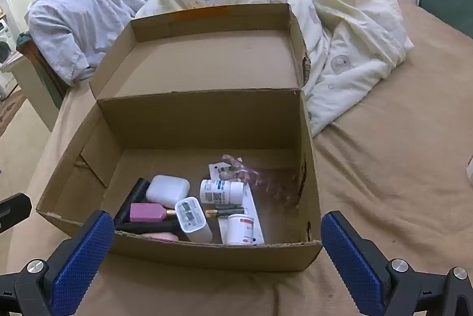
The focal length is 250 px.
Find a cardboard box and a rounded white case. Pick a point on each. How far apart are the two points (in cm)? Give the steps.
Cardboard box: at (206, 252), depth ≈ 19.0 cm
Rounded white case: at (168, 189), depth ≈ 31.0 cm
Difference in the image plane ≈ 6.1 cm
Depth difference = 31.0 − 19.0 = 12.0 cm
Total distance = √(difference in the image plane² + depth difference²) = √(6.1² + 12.0²) = 13.5 cm
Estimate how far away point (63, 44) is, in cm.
50.3
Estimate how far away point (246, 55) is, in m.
0.342
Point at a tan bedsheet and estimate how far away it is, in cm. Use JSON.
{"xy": [404, 186], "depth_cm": 25.9}
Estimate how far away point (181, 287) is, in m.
0.238
